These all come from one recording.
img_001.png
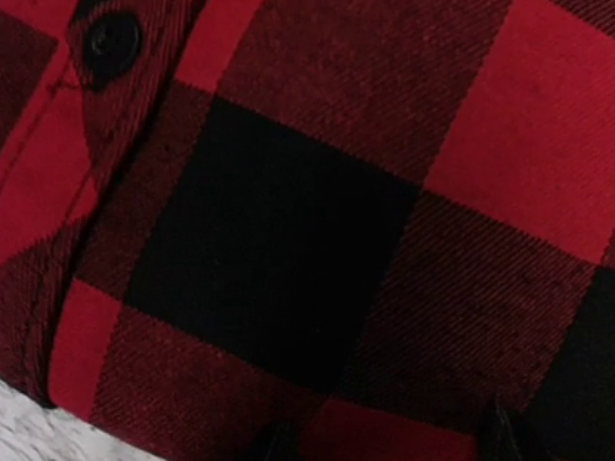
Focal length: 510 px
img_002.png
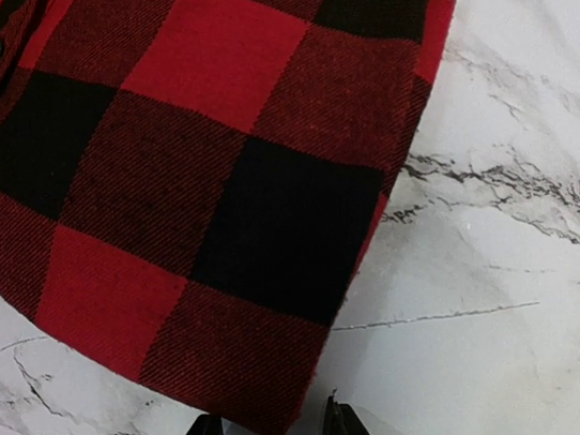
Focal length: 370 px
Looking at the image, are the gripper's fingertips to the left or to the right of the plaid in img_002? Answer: right
